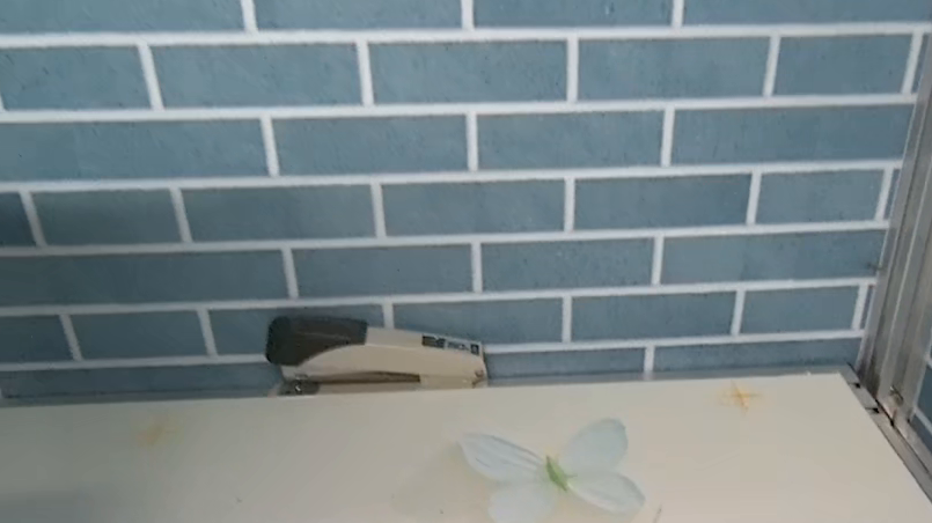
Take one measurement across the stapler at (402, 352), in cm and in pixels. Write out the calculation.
Physical size: about 15.0 cm
Edge pixels: (264, 352), (483, 352)
Size in the image = 483 - 264 = 219 px
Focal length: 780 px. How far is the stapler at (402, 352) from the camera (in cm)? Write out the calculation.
Depth = focal length * physical size / size in the image = 780 * 15.0 / 219 = 53.4 cm
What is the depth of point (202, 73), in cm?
47.1
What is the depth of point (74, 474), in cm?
44.6
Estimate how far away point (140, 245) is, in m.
0.520
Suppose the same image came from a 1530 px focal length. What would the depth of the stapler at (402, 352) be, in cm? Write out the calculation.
Depth = focal length * physical size / size in the image = 1530 * 15.0 / 219 = 104.8 cm
